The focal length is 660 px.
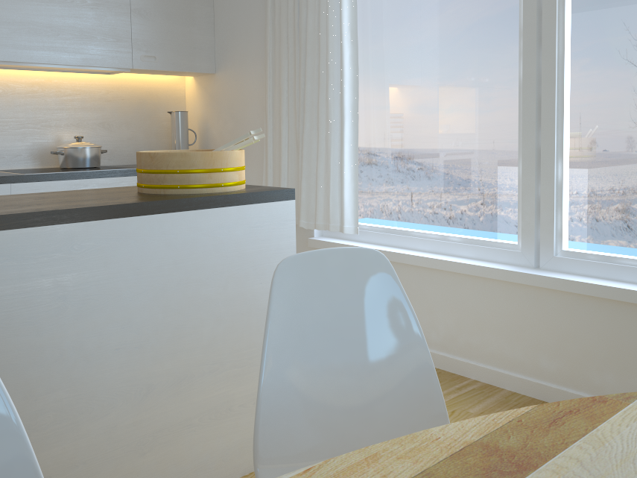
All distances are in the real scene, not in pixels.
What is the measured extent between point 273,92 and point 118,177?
3.35 feet

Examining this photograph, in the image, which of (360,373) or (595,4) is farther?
(595,4)

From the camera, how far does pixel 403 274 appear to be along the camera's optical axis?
11.0 feet

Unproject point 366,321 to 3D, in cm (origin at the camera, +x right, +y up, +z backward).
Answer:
(10, -17, -141)

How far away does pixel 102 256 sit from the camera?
1853 millimetres

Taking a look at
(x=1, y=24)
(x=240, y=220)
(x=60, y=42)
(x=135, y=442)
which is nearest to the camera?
(x=135, y=442)

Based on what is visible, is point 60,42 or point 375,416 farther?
point 60,42

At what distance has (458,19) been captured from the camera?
3014mm

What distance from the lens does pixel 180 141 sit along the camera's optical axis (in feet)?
14.4

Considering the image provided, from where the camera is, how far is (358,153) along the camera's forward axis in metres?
3.60

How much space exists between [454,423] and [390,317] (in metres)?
0.46

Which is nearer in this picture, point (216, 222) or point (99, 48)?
point (216, 222)

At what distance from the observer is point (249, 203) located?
2.18 m

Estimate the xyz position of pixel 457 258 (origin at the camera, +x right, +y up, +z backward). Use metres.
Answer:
(0.66, -0.09, -3.11)

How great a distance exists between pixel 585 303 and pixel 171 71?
286 centimetres

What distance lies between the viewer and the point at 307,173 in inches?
142

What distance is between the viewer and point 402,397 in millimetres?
1405

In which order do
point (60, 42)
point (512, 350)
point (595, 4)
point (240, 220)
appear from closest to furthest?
point (240, 220) < point (595, 4) < point (512, 350) < point (60, 42)

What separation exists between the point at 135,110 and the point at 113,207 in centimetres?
275

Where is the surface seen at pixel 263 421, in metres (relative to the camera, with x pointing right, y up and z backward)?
(-0.10, -0.34, -1.27)

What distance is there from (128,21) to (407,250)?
2174 millimetres

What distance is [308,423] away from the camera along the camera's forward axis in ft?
4.36

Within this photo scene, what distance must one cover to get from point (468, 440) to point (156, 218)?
4.22ft
